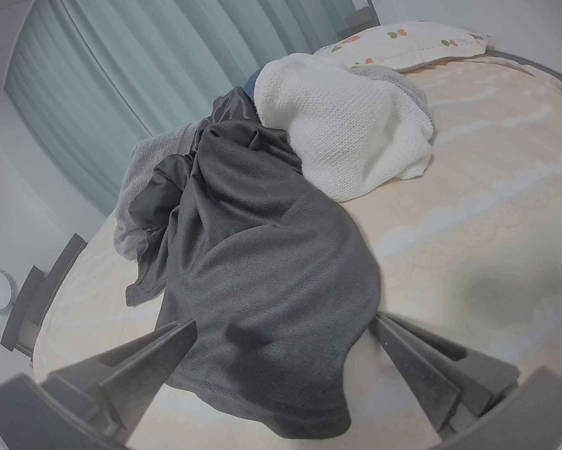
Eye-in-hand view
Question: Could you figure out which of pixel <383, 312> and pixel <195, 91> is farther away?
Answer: pixel <195, 91>

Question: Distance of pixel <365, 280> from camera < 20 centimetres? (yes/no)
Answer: yes

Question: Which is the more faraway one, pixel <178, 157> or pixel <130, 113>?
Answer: pixel <130, 113>

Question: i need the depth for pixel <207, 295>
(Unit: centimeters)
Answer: approximately 11.7 centimetres

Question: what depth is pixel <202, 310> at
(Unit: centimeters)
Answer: approximately 11.3 centimetres

